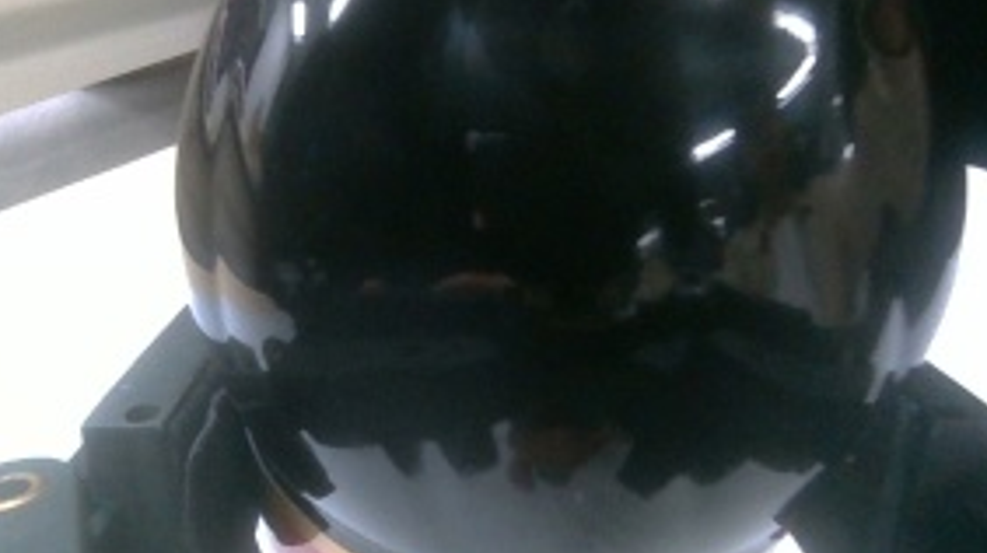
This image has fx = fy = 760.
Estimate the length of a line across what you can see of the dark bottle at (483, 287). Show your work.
True size ≈ 6.1 cm
Edge pixels: (194, 287), (946, 287)
Size in pixels = 946 - 194 = 752 px
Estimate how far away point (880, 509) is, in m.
0.07
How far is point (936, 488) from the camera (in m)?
0.07
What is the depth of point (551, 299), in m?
0.05
